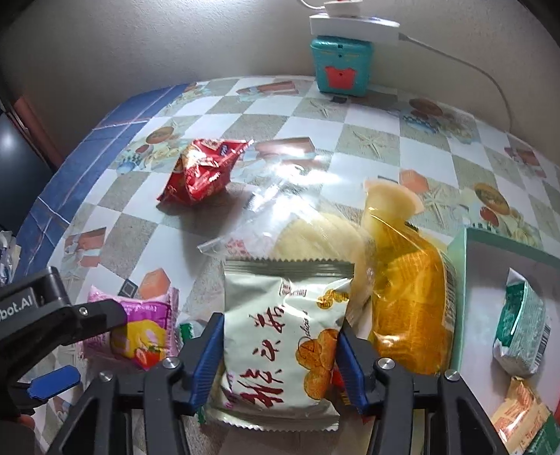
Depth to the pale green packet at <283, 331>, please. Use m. 0.090
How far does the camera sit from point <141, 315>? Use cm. 11.8
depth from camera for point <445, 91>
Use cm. 26.0
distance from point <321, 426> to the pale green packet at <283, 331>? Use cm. 5.1
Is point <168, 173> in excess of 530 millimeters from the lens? No
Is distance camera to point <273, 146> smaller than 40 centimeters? Yes
